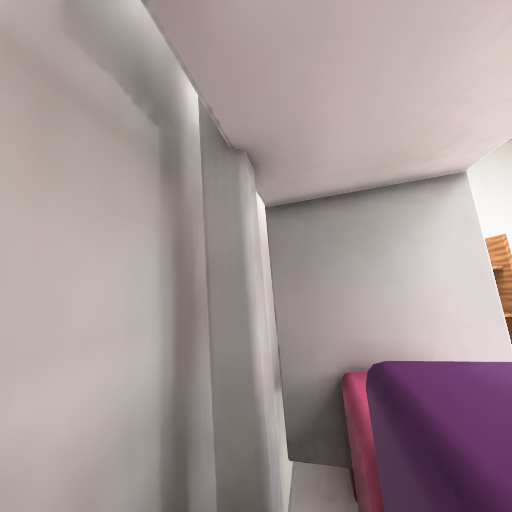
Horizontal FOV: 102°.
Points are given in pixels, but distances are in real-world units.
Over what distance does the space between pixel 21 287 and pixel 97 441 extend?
0.369 ft

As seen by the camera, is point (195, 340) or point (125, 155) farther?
point (195, 340)

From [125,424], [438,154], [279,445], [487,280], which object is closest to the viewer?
[125,424]

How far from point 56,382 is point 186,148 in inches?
11.33

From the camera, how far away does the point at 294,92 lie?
0.15 m

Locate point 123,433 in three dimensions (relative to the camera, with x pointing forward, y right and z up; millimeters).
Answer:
(155, -100, -134)

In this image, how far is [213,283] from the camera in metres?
0.19

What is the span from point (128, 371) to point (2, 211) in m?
0.13

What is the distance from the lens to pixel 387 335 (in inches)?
11.54

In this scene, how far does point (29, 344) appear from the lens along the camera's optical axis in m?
0.11

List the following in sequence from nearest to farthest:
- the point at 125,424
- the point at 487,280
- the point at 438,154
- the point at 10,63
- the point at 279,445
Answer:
the point at 10,63 → the point at 125,424 → the point at 438,154 → the point at 487,280 → the point at 279,445

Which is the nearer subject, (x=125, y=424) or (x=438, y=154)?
(x=125, y=424)

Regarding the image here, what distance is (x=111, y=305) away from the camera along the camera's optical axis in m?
0.16

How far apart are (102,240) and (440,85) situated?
11.10 inches

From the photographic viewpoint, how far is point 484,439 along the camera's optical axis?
6.3cm

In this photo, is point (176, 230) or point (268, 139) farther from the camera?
point (176, 230)

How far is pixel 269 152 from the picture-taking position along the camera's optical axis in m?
0.22

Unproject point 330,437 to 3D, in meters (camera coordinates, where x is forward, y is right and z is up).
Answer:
(0.296, 0.108, -0.262)

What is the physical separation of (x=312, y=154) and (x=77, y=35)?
0.22 meters

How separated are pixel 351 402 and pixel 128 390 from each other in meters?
0.23

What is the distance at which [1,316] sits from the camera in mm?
102

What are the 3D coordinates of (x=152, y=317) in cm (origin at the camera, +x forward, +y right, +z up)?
(19.6, -9.9, -5.9)

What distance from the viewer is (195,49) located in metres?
0.12
